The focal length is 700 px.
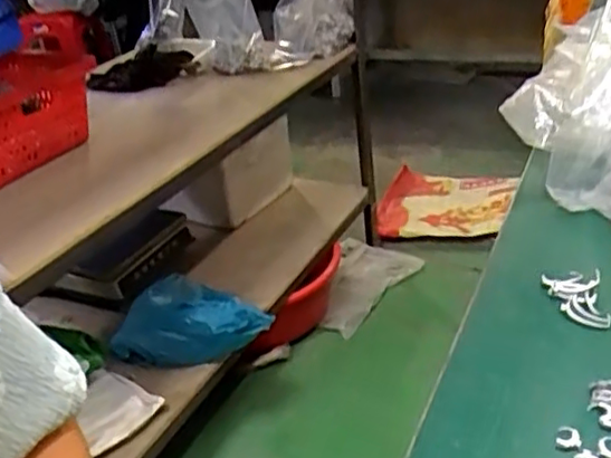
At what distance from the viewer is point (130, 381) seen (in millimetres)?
1225

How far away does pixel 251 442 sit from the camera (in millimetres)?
1364

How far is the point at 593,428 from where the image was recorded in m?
0.37

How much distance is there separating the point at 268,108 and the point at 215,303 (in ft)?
1.28

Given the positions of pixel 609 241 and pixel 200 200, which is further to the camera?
pixel 200 200

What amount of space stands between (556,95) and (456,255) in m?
1.17

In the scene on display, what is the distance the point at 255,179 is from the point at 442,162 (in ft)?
2.93

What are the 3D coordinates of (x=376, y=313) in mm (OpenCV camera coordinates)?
(168, 198, 1657)

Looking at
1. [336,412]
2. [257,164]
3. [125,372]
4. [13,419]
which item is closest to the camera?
[13,419]

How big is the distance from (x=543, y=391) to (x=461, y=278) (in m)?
1.36

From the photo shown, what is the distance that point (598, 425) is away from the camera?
37.5 centimetres

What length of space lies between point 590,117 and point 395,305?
115.5cm

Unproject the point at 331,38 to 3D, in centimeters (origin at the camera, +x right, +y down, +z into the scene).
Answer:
(5.7, -42.7, 157.8)

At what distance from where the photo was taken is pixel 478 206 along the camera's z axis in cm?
191.2

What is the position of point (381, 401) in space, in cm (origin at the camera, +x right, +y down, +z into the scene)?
(16.0, 36.4, 148.7)

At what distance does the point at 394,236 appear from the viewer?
1.96 m

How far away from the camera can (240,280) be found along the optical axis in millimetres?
1689

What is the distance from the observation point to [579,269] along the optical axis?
49.4 cm

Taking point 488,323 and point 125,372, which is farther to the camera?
point 125,372

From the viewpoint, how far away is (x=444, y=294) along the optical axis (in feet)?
5.54

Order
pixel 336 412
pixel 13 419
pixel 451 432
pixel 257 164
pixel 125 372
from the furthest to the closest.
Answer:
pixel 257 164, pixel 336 412, pixel 125 372, pixel 451 432, pixel 13 419

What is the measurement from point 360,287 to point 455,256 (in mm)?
271

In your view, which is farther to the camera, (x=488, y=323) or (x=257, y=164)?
(x=257, y=164)
